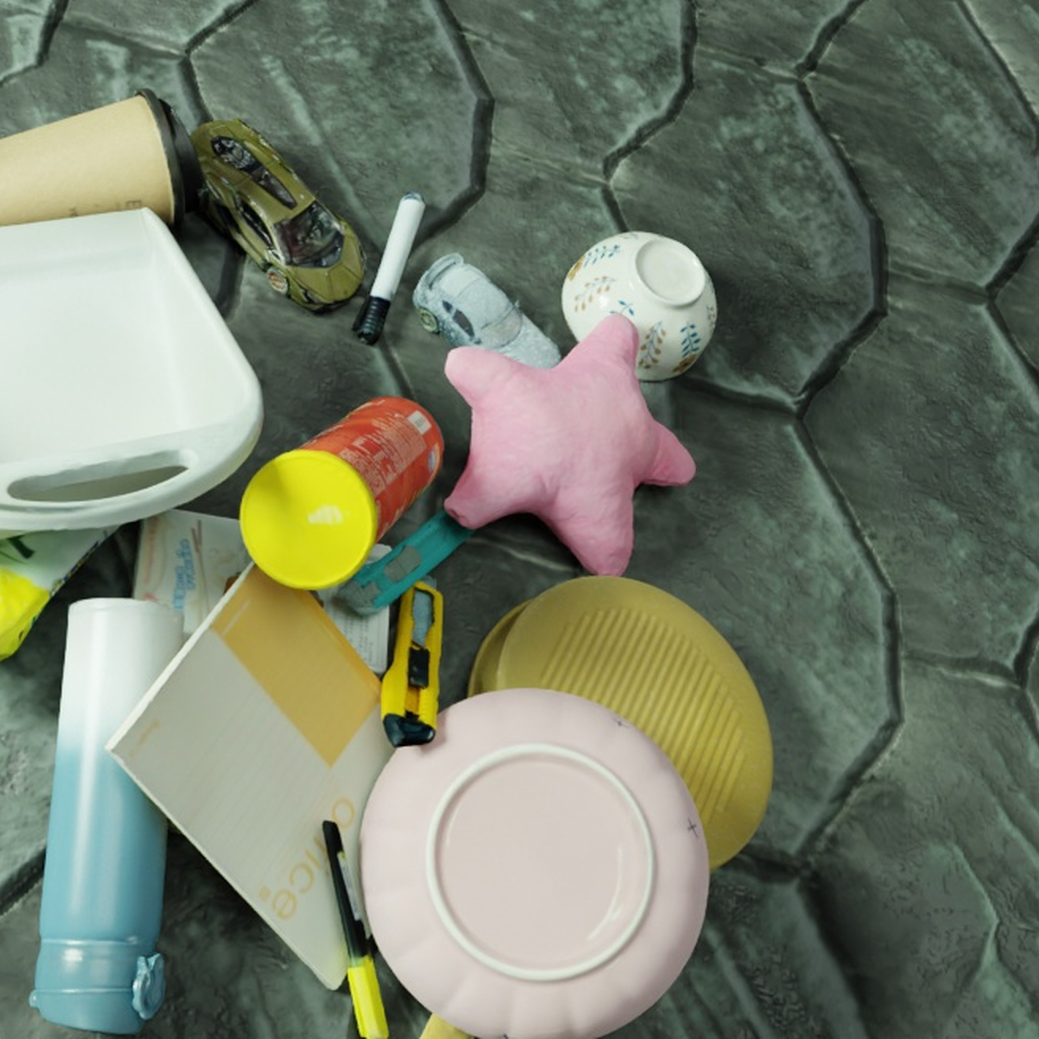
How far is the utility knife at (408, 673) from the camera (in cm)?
85.1
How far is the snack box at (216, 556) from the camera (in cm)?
87.6
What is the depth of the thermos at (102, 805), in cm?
76.7
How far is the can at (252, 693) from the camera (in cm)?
80.9
